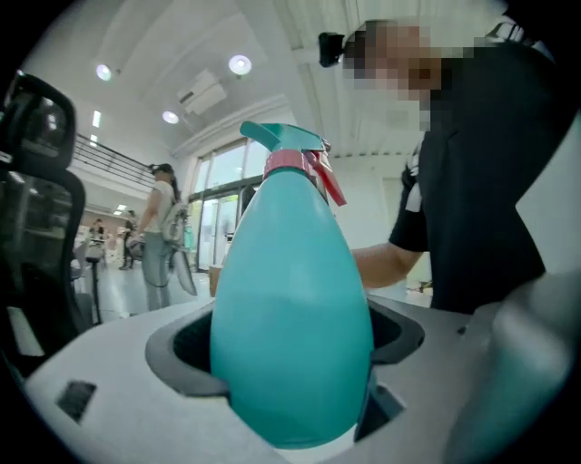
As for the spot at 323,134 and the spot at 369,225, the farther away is the spot at 369,225.
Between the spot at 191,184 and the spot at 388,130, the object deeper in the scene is the spot at 191,184.
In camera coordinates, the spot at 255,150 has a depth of three hundred sixty-four centimetres.
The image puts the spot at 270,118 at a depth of two hundred ninety-nine centimetres.
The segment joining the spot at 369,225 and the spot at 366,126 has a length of one hundred sixty-one centimetres.
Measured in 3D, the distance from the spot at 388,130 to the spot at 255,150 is three hundred forty centimetres.
